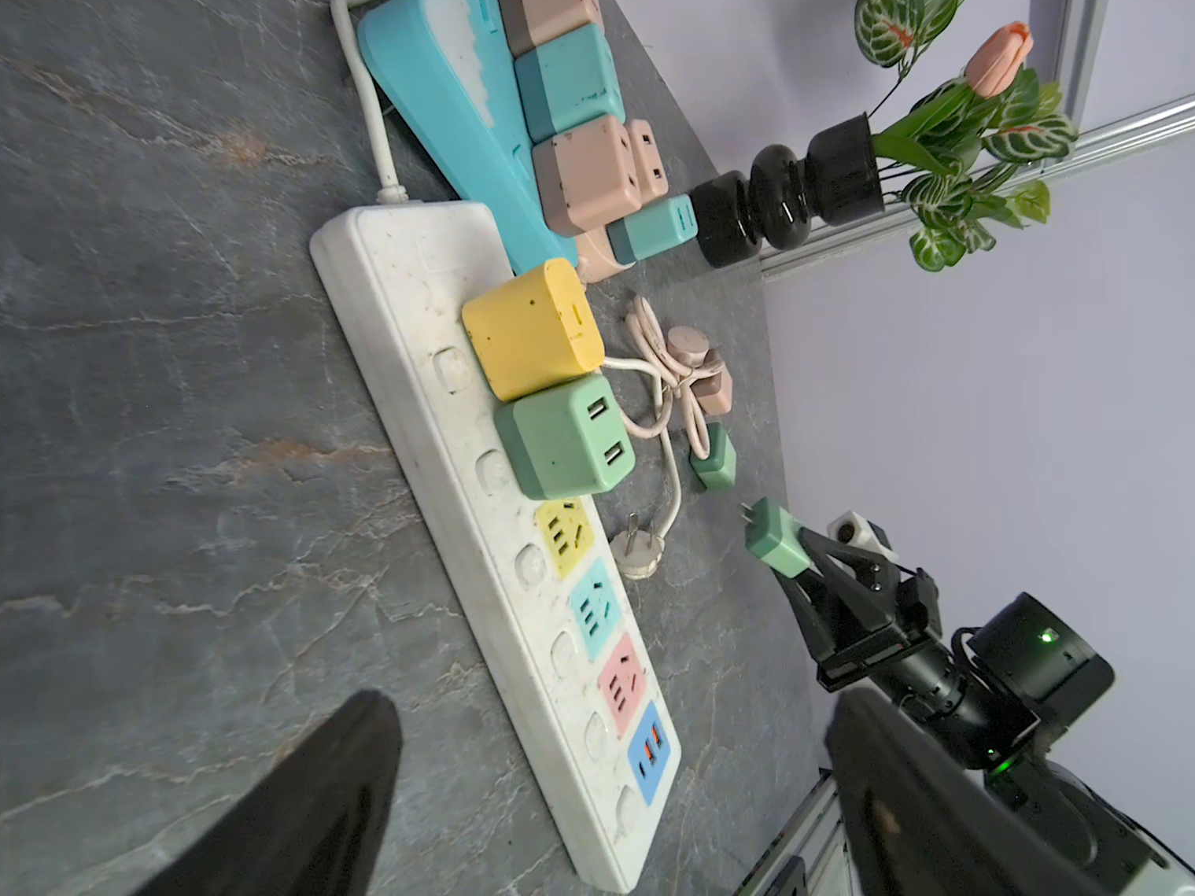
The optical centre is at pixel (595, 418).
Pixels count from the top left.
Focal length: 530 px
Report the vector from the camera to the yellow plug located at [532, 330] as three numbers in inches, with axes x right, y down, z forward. [-1.1, -1.2, 7.9]
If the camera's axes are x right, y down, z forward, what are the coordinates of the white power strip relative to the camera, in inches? [-2.9, -2.1, 7.7]
